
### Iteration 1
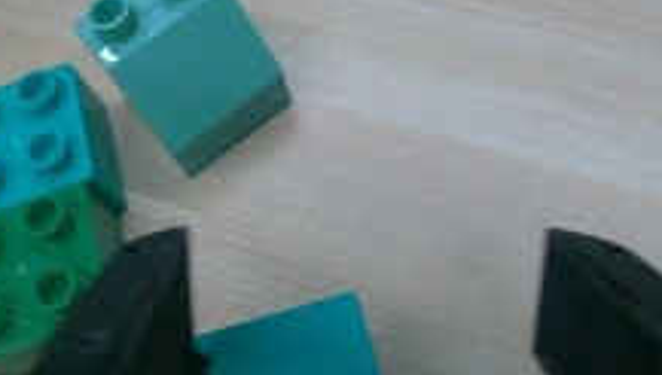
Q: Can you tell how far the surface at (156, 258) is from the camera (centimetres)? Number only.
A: 8.8

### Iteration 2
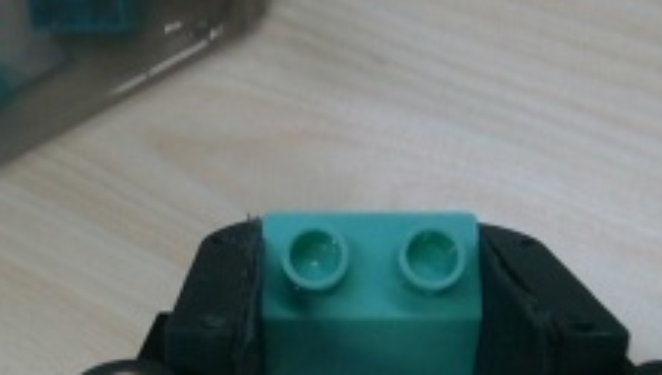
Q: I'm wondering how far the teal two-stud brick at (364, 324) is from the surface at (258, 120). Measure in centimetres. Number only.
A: 12.9
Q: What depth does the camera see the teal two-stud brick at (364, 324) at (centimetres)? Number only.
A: 9.1
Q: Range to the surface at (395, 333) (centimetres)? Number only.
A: 9.2

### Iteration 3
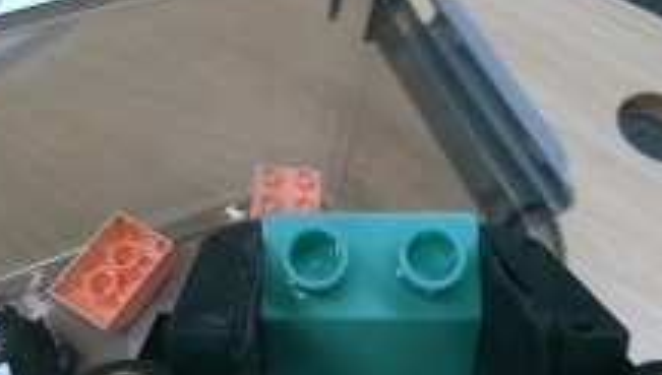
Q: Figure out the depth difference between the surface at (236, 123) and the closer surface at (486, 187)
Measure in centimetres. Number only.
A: 9.3
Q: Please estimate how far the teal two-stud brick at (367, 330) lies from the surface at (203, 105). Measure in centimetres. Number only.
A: 20.7
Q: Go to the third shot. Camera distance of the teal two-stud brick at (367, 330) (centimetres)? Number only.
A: 9.1
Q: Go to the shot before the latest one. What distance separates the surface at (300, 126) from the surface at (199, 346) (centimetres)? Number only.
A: 14.2
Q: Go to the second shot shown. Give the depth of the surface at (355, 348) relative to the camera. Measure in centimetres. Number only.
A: 9.3
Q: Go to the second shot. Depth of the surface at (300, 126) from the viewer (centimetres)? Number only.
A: 20.9
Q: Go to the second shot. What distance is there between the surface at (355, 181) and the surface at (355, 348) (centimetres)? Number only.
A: 10.9
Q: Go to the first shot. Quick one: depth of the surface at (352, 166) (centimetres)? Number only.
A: 15.4
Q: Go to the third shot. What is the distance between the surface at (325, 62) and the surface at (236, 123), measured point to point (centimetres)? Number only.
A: 5.2
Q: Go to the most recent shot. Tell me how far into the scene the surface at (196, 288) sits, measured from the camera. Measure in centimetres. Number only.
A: 8.1
